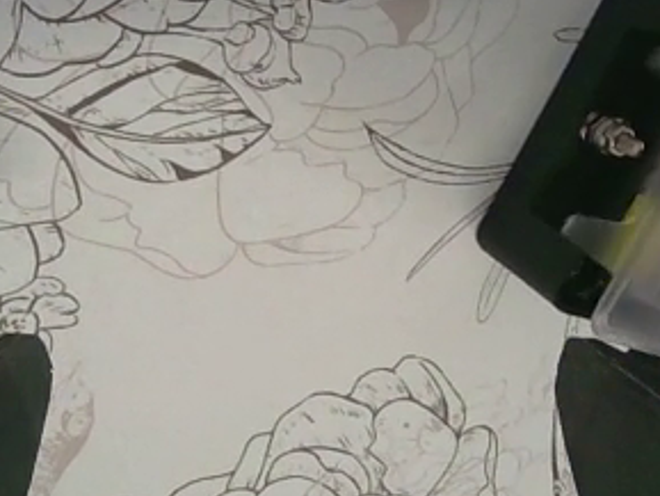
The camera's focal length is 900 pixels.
**Question:** Depth estimate for the point at [176, 106], please.
Options: 99 millimeters | 53 millimeters | 29 millimeters | 184 millimeters
**Answer:** 184 millimeters

**Question:** Depth estimate for the point at [229, 392], please.
Options: 736 millimeters | 408 millimeters | 126 millimeters | 226 millimeters
**Answer:** 226 millimeters

**Question:** Depth estimate for the point at [81, 261], please.
Options: 407 millimeters | 1860 millimeters | 870 millimeters | 190 millimeters
**Answer:** 190 millimeters

**Question:** Depth estimate for the point at [608, 120], please.
Options: 219 millimeters | 105 millimeters
**Answer:** 219 millimeters

**Question:** Depth estimate for the point at [599, 273], please.
Options: 217 millimeters | 147 millimeters | 475 millimeters | 321 millimeters
**Answer:** 217 millimeters

**Question:** Depth estimate for the point at [195, 266], please.
Options: 58 millimeters | 109 millimeters | 204 millimeters | 384 millimeters
**Answer:** 204 millimeters

**Question:** How much distance separates the camera from the point at [336, 264]?
Options: 525 millimeters | 224 millimeters | 343 millimeters | 804 millimeters
**Answer:** 224 millimeters

**Question:** How much is the distance from the point at [599, 273] to the point at [608, 120]?
Options: 37 millimeters | 18 millimeters
**Answer:** 37 millimeters

